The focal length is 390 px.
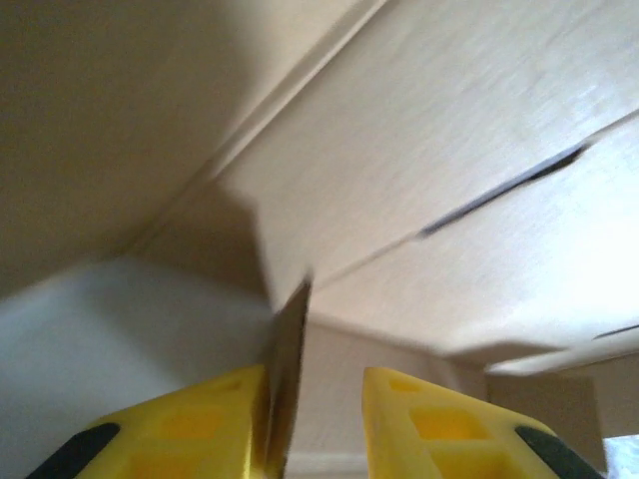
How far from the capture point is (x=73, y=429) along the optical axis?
0.294 ft

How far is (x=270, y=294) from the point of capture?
131 millimetres

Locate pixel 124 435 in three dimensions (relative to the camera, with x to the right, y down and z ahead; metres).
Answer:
(-0.030, 0.030, 0.061)

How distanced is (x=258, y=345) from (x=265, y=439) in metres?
0.038

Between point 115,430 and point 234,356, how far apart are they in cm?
5.9

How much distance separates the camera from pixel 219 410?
70 millimetres

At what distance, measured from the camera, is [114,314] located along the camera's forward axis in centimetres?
10.1

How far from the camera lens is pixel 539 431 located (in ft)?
0.206

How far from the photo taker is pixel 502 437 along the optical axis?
0.200ft

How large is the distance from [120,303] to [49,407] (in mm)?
27

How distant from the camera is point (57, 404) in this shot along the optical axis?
8.9 cm

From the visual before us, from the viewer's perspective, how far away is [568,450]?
0.191 feet

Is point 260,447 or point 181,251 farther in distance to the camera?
point 181,251

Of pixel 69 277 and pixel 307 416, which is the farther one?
pixel 307 416

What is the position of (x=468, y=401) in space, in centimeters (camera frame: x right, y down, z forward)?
(2.9, 2.9, 7.2)

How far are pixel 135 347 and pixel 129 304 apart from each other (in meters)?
0.011

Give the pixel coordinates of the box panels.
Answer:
(449,130)

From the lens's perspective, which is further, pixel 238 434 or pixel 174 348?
pixel 174 348
